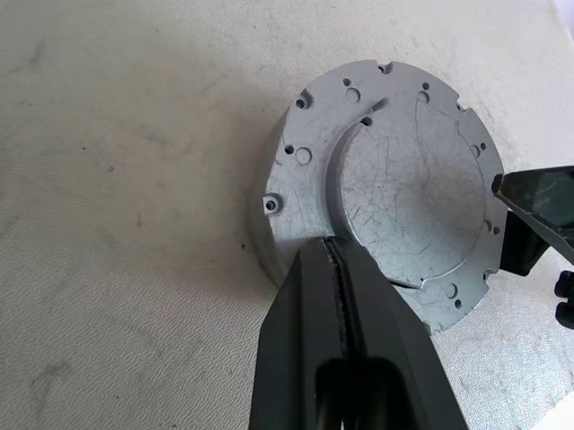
How much distance lies between pixel 230,247 and pixel 174,197, point to point in centimeters? Reply in plain English.
=> Best guess: 2.8 cm.
Camera-to-pixel 428,322 range in centimeters? Reply in plain English.
=> The depth is 11.2 cm.
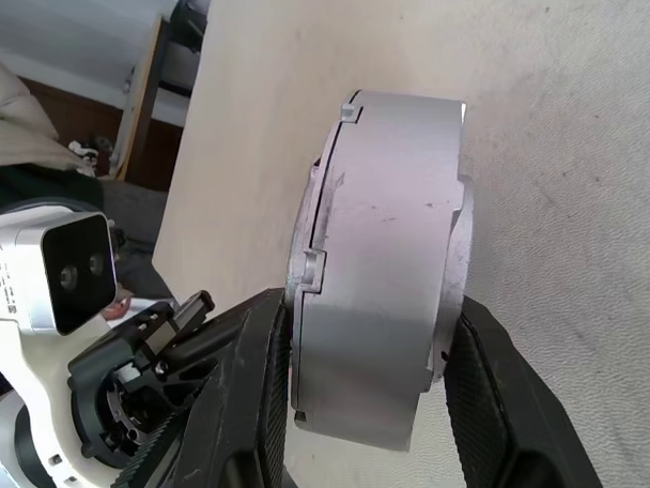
How much distance lies between pixel 457,291 and pixel 299,270, point to point in centimeters? Reply in plain English.
=> Best guess: 3.0 cm.
Camera-to-pixel 299,270 range in centimeters? Reply in plain English.
=> The depth is 8.1 cm.
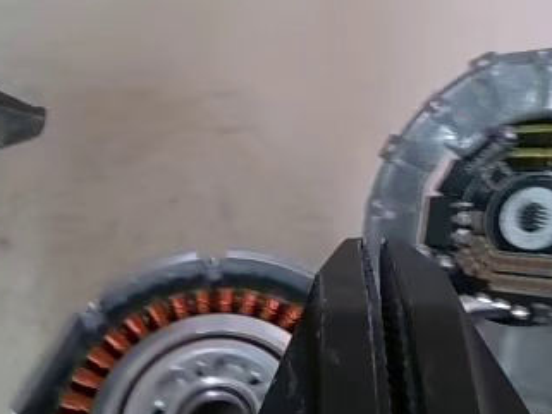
How much distance lies between pixel 427,270 and pixel 487,138, point to point in centimeters? Reply in plain English.
=> Best guess: 4.9 cm.
Camera-to-pixel 487,138 range in centimeters? Reply in plain English.
=> The depth is 12.6 cm.
